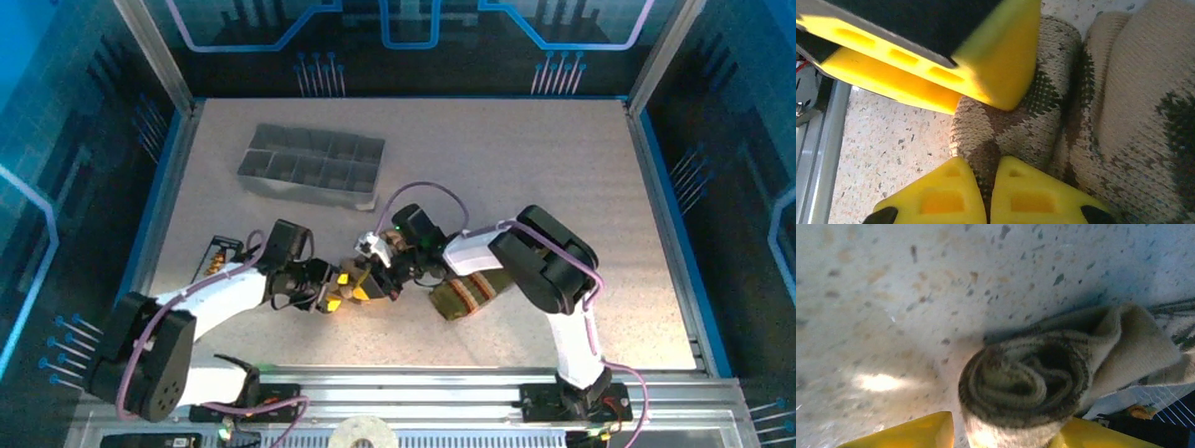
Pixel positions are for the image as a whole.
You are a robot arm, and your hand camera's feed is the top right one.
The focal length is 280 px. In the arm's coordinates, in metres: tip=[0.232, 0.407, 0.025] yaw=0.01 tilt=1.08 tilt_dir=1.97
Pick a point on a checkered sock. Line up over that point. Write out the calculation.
Checkered sock: at (1006, 115)
Spot straight below the gripper: (1022, 182)
Error right in the image: about 0.010 m, ignoring height (the point only appears left of the landing spot because of the viewpoint)
Error up in the image: about 0.017 m
Image right, in the arm's axes = (cos(yaw), sin(yaw)) = (cos(0.01), sin(0.01)) = (1.000, 0.010)
Image up, in the arm's axes = (-sin(yaw), cos(yaw)) = (-0.010, 1.000)
Move = error right * image right + error up * image up = 0.010 * (1.000, 0.010) + 0.017 * (-0.010, 1.000) = (0.010, 0.017) m
New position = tip + move = (0.232, 0.407) + (0.010, 0.017) = (0.242, 0.424) m
Distance to move = sqrt(0.010^2 + 0.017^2) = 0.01972 m
Lined up before the move (within 0.02 m)? 0.01972 < 0.02, so yes
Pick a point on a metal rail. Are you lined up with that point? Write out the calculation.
Metal rail: at (805, 140)
Spot straight below the gripper: (1022, 182)
Error right in the image: about -0.216 m
Error up in the image: about 0.049 m
Image right, in the arm's axes = (cos(yaw), sin(yaw)) = (cos(0.01), sin(0.01)) = (1.000, 0.010)
Image up, in the arm's axes = (-sin(yaw), cos(yaw)) = (-0.010, 1.000)
Move = error right * image right + error up * image up = -0.216 * (1.000, 0.010) + 0.049 * (-0.010, 1.000) = (-0.216, 0.047) m
New position = tip + move = (0.232, 0.407) + (-0.216, 0.047) = (0.016, 0.454) m
Distance to move = sqrt((-0.216)^2 + 0.047^2) = 0.221 m
Lined up (within 0.02 m)? 0.221 >= 0.02, so no
